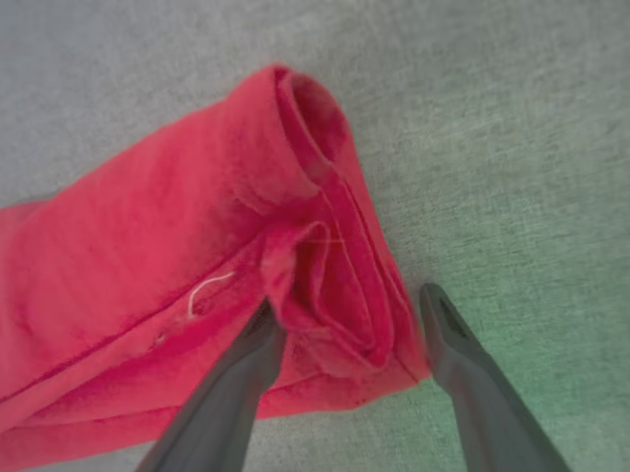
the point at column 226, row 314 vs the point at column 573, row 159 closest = the point at column 573, row 159
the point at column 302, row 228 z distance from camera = 4 in
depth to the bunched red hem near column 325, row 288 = 4 in
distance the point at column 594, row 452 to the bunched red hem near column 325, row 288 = 4 in
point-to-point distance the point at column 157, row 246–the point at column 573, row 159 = 5 in
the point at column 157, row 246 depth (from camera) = 4 in
